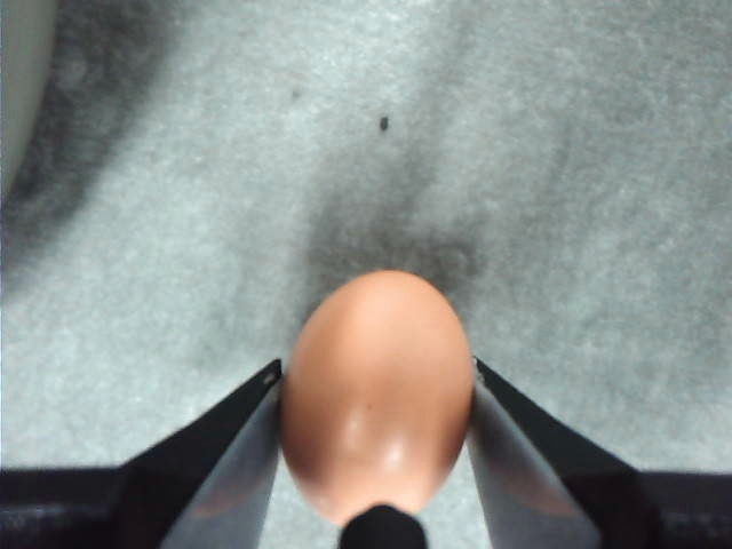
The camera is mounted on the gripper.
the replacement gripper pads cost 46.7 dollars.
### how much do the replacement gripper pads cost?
they cost 46.7 dollars.

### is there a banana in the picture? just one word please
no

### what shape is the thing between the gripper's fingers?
a rounded oval

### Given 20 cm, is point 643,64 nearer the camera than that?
Yep.

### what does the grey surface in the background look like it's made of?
it seems to be made of a fuzzy, felt-like fabric.

